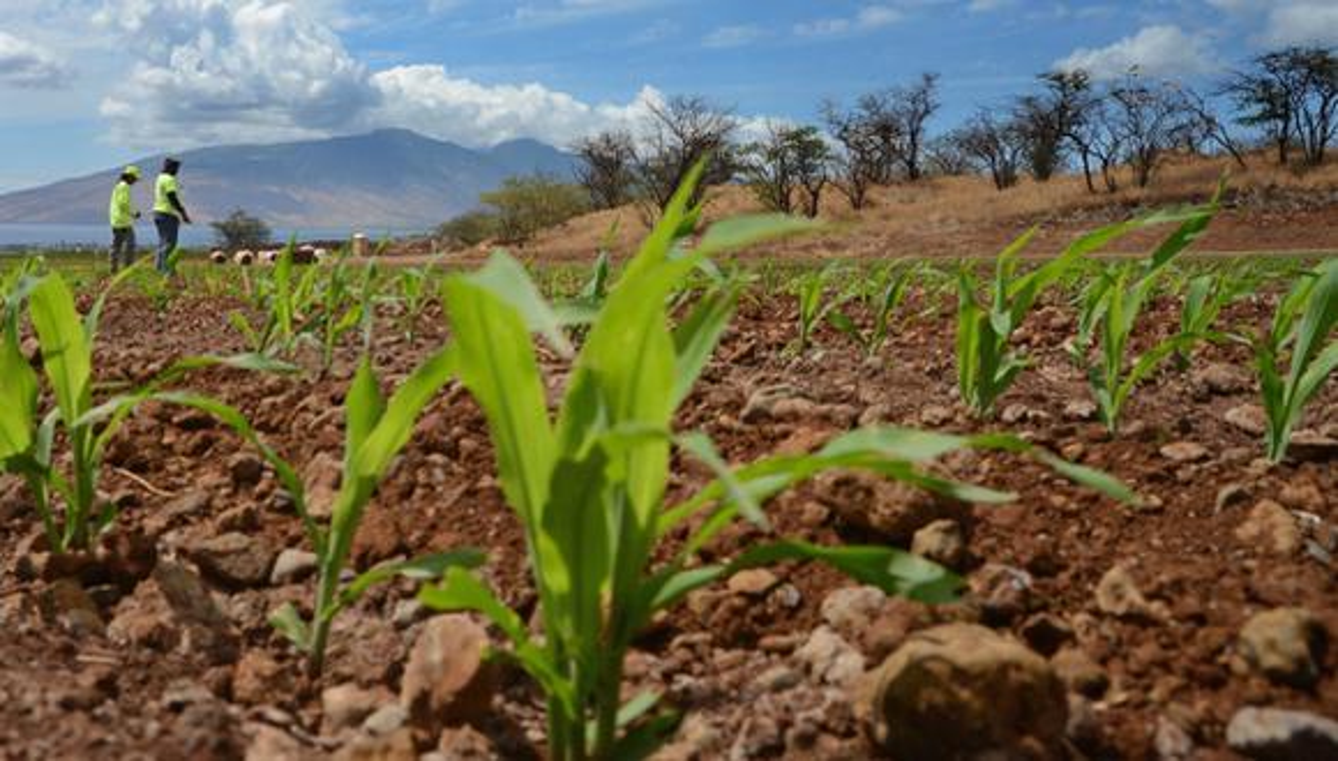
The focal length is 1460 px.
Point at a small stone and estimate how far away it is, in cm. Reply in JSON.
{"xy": [448, 674], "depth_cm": 66.0}
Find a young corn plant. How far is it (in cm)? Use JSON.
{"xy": [1013, 307], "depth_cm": 102.8}
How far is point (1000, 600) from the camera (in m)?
0.702
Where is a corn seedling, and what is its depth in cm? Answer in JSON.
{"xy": [354, 494], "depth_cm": 68.5}
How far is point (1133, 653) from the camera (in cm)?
66.6
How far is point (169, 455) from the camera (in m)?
1.046
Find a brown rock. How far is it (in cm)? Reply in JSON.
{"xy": [887, 506], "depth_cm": 77.7}
